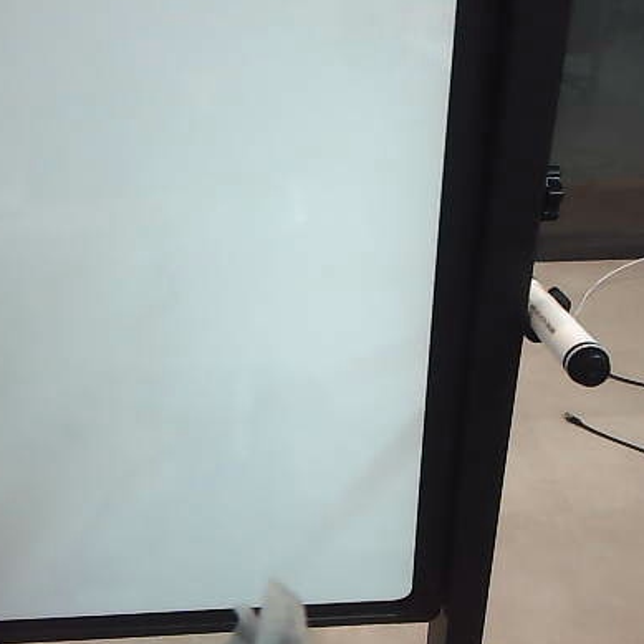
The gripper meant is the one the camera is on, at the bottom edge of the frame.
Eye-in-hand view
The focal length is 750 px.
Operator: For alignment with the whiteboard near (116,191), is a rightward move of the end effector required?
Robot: No.
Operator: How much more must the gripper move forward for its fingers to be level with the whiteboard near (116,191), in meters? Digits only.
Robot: 0.211
